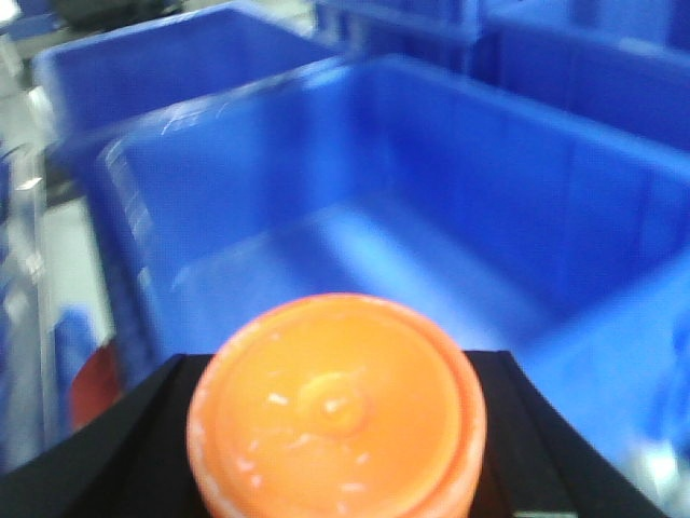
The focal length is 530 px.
Pixel (326, 418) vs pixel (685, 180): is the first one nearer the camera? Answer yes or no. -> yes
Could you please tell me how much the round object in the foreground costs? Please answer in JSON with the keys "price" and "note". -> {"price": null, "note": "I'm afraid the price can't be told from this photo."}
Let me know the depth of the spot @ (335, 416). Answer in cm. -> 8.3 cm
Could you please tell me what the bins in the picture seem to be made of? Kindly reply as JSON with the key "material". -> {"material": "plastic"}
camera to pixel (193, 85) distance pls
Answer in cm. -> 88.0 cm
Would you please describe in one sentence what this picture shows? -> A shiny, round orange object is seen up close at the bottom of the view, with an empty-looking blue bin behind it and more blue bins around.
